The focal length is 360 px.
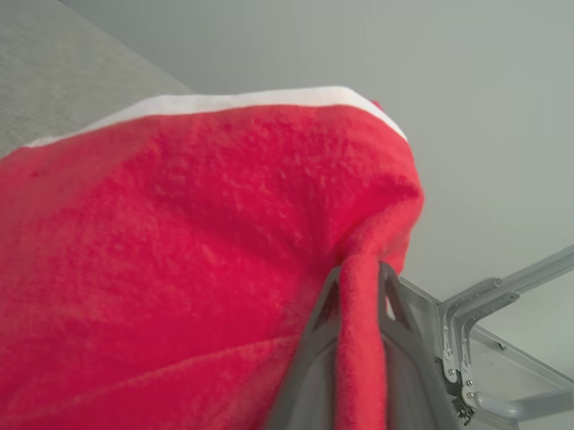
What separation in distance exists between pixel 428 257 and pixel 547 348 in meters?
0.49

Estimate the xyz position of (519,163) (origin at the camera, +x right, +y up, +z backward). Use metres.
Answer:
(0.401, 0.093, -0.567)

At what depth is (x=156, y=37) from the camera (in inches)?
22.18

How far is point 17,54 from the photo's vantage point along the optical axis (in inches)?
8.59

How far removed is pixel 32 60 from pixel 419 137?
504 millimetres

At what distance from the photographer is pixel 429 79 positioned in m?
0.52

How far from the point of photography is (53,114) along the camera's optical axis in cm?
20.9

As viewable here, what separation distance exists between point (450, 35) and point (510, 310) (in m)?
0.66

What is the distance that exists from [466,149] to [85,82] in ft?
1.77

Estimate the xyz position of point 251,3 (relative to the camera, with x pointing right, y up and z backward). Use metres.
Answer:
(-0.045, 0.280, -0.507)

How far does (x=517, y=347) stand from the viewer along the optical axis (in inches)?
33.99

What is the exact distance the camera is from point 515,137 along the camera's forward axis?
541mm

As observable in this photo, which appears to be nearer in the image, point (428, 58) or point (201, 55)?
point (428, 58)

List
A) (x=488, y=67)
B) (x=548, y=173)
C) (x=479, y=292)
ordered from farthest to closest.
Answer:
(x=479, y=292) → (x=548, y=173) → (x=488, y=67)

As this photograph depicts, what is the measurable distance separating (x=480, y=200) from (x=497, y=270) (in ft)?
0.73

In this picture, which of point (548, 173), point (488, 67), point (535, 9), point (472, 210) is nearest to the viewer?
point (535, 9)

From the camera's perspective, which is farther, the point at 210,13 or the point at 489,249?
the point at 489,249

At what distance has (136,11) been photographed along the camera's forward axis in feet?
1.78

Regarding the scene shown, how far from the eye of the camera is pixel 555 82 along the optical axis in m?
0.48

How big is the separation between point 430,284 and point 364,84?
50.4 centimetres

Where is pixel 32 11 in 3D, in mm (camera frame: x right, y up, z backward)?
(-152, 122, -247)

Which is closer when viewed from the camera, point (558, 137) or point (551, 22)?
point (551, 22)

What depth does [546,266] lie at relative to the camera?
68.4 centimetres
